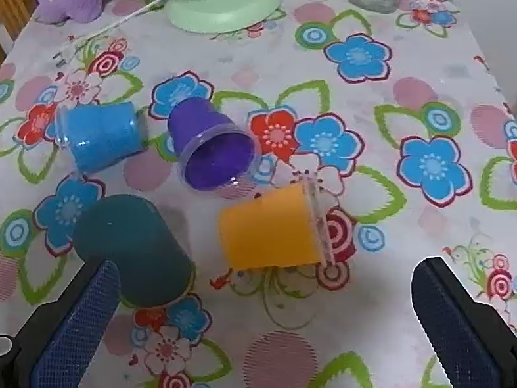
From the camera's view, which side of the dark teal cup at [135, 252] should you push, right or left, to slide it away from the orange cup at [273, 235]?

right

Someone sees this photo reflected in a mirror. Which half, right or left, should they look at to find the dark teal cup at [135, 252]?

right

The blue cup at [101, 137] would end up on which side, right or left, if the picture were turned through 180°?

right

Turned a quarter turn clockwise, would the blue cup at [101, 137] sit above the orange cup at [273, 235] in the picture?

yes

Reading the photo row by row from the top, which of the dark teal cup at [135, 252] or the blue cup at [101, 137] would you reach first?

the blue cup

